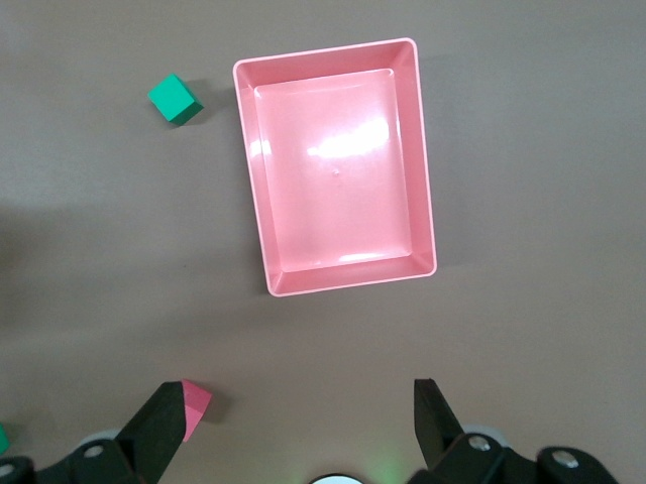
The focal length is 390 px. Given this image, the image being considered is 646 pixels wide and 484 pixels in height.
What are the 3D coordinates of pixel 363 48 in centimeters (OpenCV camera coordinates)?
(5.1, -25.9, 51.6)

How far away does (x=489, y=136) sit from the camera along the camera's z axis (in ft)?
2.020

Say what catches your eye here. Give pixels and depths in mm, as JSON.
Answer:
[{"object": "pink tray", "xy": [424, 202], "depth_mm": 554}]

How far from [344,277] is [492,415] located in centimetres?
39.5

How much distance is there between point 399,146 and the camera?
0.614m

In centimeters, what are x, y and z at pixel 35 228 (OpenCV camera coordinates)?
(-46.9, -2.5, 62.6)

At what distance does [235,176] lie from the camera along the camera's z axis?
620 millimetres

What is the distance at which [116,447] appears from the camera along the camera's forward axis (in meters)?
0.108

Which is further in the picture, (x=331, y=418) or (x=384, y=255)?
(x=331, y=418)

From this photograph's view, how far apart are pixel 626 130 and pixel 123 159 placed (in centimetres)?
80.0

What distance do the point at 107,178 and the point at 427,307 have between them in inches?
22.12

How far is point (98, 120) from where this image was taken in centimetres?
60.1

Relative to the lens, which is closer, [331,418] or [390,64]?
[390,64]

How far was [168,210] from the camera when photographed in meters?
0.626

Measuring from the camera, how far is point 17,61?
1.916 feet

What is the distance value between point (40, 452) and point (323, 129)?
2.473 feet

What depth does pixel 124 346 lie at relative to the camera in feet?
2.176

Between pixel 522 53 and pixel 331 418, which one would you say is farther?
pixel 331 418
